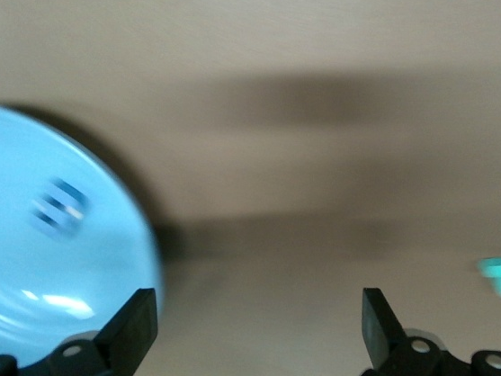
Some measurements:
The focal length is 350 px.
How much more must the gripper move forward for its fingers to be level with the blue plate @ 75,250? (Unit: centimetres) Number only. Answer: 6.7
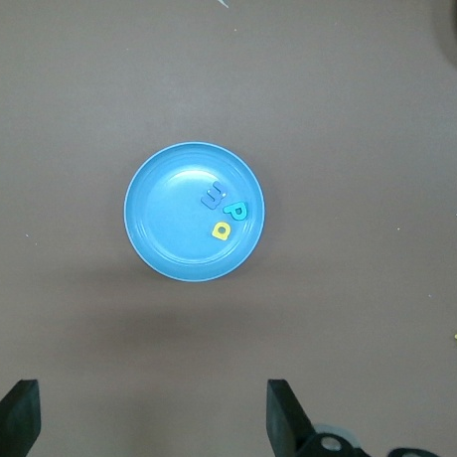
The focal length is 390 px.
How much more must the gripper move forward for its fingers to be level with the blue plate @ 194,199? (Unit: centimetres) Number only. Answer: 40.1
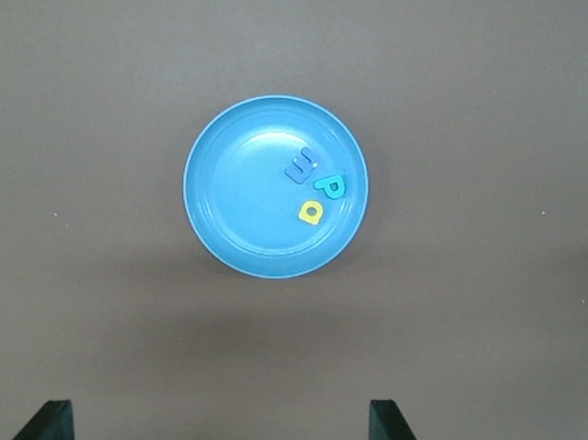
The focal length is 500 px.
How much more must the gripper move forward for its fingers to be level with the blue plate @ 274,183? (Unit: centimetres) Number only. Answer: 39.7
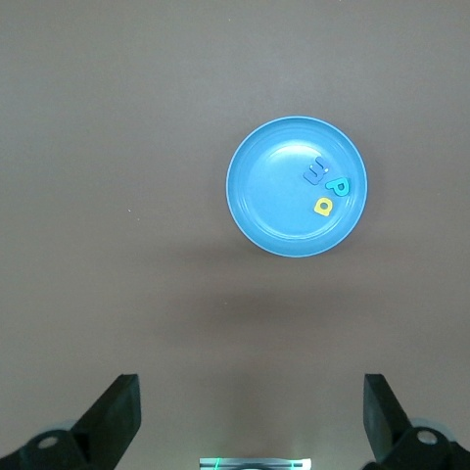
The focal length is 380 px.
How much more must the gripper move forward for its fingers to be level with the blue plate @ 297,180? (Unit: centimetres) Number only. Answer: 39.5
